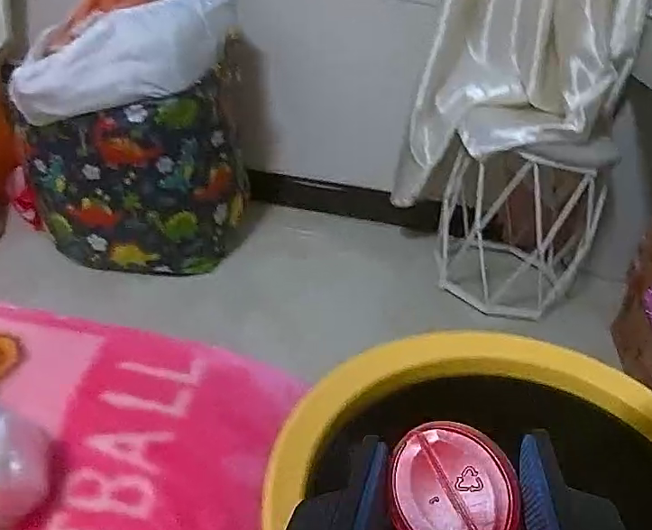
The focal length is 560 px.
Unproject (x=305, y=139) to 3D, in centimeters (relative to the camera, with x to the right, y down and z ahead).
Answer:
(-6.3, -33.7, 147.3)

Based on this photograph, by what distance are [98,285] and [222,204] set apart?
0.343 m

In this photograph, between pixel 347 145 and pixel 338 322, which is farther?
pixel 347 145

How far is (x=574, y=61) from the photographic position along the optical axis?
3.297 feet

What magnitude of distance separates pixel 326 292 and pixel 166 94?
0.573 m

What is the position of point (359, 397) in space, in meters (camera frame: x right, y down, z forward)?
(0.017, 0.073, 0.301)

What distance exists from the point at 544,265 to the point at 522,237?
5.38 inches

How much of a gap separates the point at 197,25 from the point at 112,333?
860 millimetres

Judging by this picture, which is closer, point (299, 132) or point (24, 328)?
point (24, 328)

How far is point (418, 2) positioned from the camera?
3.994 feet

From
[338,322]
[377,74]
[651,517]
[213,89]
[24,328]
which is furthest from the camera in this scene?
[377,74]

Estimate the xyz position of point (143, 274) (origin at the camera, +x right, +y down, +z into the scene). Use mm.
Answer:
(-430, 14, 1259)

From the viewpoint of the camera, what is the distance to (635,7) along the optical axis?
0.982m

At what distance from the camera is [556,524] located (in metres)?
0.079

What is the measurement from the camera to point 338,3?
1.261m

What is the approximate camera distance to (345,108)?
140.3 centimetres

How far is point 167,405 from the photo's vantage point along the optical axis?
309 millimetres

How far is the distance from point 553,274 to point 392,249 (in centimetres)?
42.2

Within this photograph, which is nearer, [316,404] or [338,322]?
[316,404]

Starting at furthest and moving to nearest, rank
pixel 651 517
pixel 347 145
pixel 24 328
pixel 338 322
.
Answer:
pixel 347 145 > pixel 338 322 > pixel 24 328 > pixel 651 517

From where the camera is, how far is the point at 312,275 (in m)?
1.337

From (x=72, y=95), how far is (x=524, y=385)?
0.957 meters

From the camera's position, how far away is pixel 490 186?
47.68 inches
